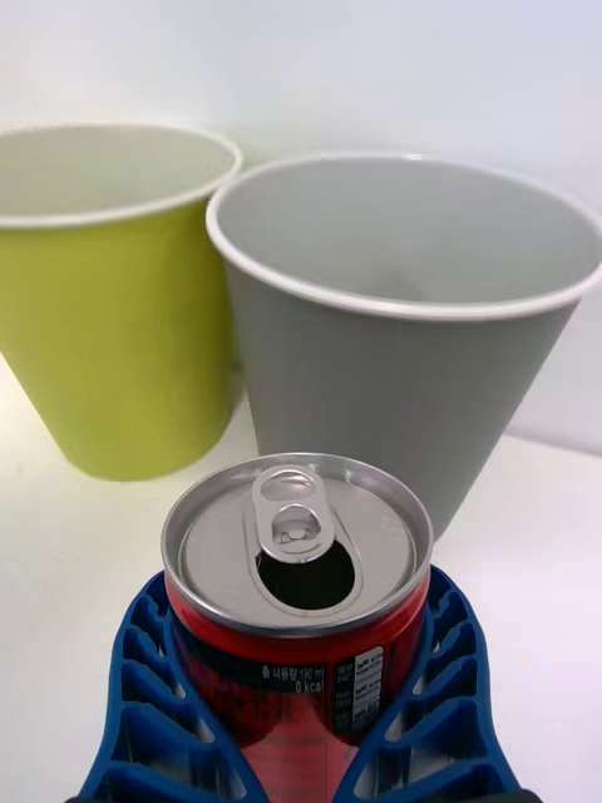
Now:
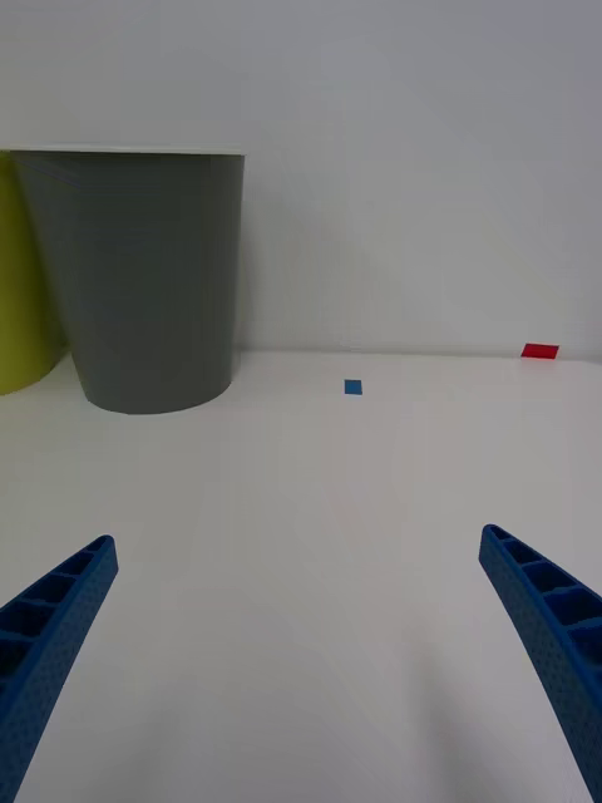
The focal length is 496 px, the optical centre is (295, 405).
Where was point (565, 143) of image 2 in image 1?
out of view
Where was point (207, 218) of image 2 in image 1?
[518, 384]
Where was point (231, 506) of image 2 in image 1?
out of view
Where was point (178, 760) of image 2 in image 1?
out of view
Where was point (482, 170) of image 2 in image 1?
out of view
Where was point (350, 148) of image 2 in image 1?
out of view
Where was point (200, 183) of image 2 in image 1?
[532, 346]
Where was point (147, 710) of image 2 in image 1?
out of view
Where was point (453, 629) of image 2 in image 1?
out of view
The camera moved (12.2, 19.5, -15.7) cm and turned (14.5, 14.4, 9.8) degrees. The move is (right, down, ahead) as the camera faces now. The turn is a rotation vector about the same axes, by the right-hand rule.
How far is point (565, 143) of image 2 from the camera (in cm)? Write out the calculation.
Match in image 1: out of view, so can't triangulate
Estimated depth ≈ 51.8 cm
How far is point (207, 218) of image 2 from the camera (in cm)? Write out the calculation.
Match in image 1: (518, 384)
Lens distortion: small
Corrected for the turn = (518, 384) rotated by (-14.5, -14.4, -9.8) degrees = (387, 482)
Shift in y = 482 - 218 = 264 px
Pixels from centre = 482 - 405 = 77 px
Depth = (focal length * move down - pixels from centre * move ahead) / shift = (496 * 19.5 - 77 * (-15.7)) / 264 = (9672 - (-1208.9)) / 264 = 10880.9 / 264 = 41.2 cm
